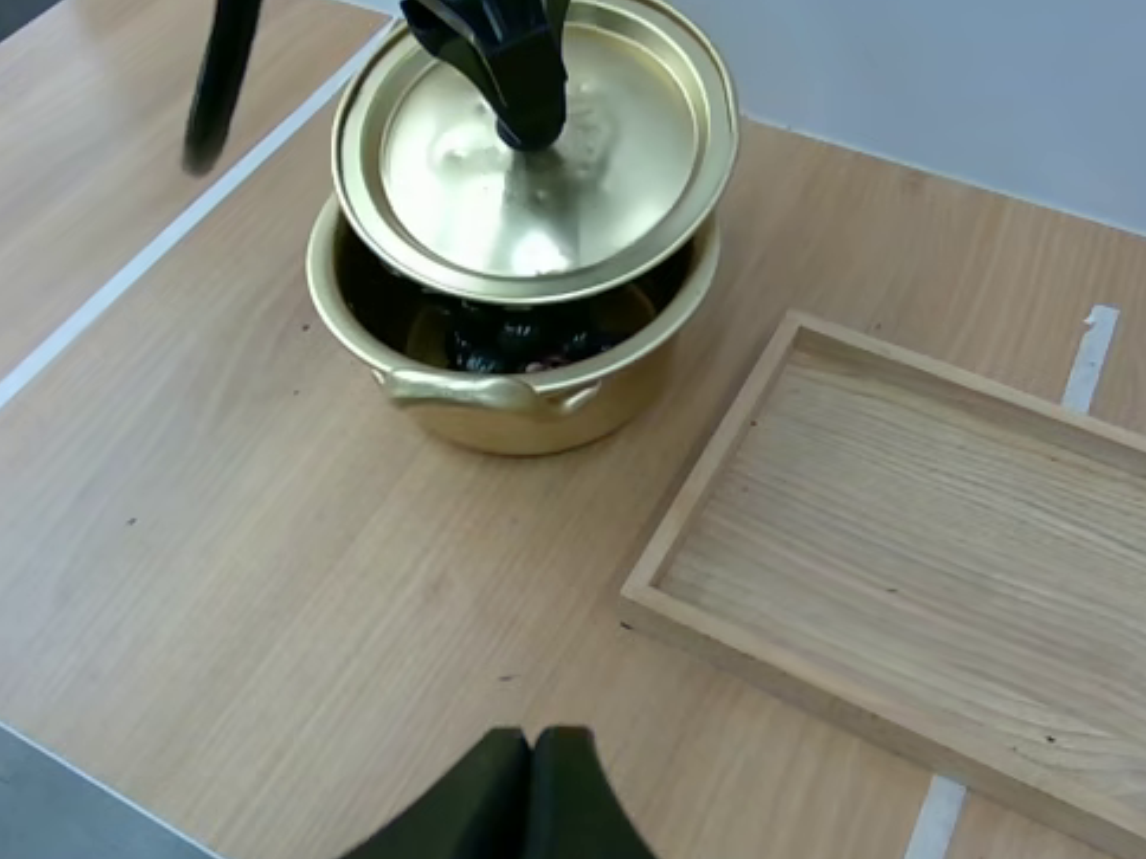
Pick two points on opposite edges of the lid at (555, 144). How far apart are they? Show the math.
Actual size ≈ 15.5 cm
Opposite edges: (343, 202), (733, 96)
Size in pixels = √((733 − 343)² + (202 − 96)²) = 404 px
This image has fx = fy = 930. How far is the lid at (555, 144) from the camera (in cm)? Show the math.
Depth = focal length × actual size / size in pixels = 930 × 15.5 / 404 = 35.7 cm
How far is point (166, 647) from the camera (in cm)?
35.7
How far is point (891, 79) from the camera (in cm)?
46.3
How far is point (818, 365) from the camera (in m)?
0.411
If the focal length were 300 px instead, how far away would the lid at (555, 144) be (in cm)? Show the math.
Depth = focal length × actual size / size in pixels = 300 × 15.5 / 404 = 11.5 cm
